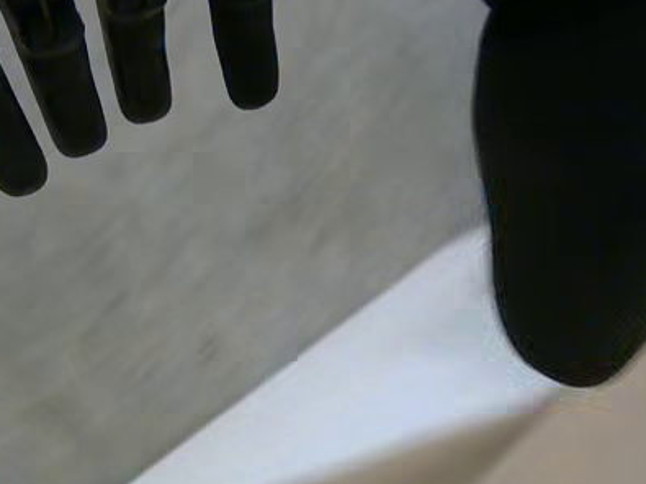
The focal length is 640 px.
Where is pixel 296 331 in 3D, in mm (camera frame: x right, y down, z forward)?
(-33, 109, 781)

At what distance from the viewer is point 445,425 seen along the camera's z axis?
472 millimetres

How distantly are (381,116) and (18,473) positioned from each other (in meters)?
0.640

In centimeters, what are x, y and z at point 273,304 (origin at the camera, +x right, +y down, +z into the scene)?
(-6.0, 7.6, 76.6)

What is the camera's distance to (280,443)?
0.560 metres

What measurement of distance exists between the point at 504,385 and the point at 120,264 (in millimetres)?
393

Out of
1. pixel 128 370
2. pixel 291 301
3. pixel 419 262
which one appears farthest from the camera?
pixel 419 262

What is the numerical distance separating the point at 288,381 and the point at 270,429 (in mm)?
105

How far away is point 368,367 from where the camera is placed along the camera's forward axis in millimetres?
643

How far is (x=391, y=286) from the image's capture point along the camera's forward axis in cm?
87.8

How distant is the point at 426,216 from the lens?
944 mm

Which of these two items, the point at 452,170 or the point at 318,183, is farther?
the point at 452,170

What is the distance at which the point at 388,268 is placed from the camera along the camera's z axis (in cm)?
88.6

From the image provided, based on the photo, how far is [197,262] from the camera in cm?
71.0

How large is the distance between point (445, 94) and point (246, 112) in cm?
35.9

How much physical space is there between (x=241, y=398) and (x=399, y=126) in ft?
1.467

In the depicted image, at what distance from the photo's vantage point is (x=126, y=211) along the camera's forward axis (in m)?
0.667

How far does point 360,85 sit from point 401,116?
8.0 cm

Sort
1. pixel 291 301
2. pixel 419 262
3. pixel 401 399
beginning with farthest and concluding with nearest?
pixel 419 262 → pixel 291 301 → pixel 401 399

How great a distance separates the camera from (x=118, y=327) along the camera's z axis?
64.4cm

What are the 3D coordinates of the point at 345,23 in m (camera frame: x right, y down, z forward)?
(0.028, -0.293, 0.896)

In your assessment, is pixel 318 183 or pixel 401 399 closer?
pixel 401 399
